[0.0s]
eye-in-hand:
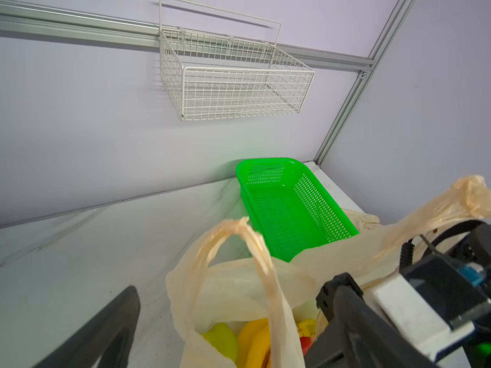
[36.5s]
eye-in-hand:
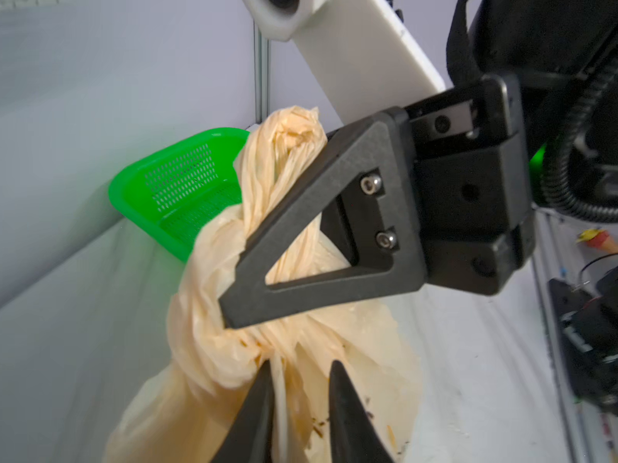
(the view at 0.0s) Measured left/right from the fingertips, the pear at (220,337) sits 3.0cm left.
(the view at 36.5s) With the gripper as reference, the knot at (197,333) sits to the left.
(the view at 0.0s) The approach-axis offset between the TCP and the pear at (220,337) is 14.5cm.
